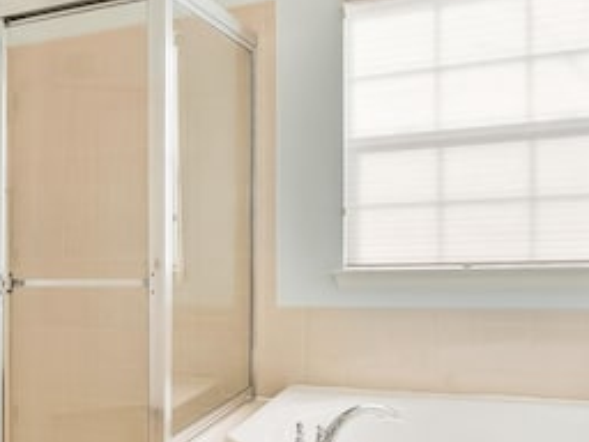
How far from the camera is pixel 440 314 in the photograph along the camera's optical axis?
8.80 ft

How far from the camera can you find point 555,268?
8.33 feet

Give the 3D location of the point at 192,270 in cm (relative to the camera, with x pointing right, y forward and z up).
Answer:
(-33, 242, -16)

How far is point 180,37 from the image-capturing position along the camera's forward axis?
233 centimetres

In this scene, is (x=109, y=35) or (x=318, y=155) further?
(x=318, y=155)

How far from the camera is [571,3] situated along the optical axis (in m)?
2.54

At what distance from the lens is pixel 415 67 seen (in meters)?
2.67

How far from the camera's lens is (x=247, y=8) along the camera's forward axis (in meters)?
2.86

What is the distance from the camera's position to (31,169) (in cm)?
246

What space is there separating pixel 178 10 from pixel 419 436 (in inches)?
58.0

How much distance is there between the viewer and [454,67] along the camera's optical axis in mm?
2639

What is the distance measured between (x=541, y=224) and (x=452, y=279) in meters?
0.32

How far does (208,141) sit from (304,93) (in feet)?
1.52

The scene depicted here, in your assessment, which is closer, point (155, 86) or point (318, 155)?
point (155, 86)

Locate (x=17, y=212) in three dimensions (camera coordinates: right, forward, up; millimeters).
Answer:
(-916, 2422, 26)

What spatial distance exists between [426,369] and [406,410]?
26 centimetres

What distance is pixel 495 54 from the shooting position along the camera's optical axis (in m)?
2.61

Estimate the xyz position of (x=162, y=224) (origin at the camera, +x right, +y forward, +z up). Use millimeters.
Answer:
(-389, 2200, -10)

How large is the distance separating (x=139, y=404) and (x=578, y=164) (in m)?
1.54

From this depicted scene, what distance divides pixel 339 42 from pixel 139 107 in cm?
83
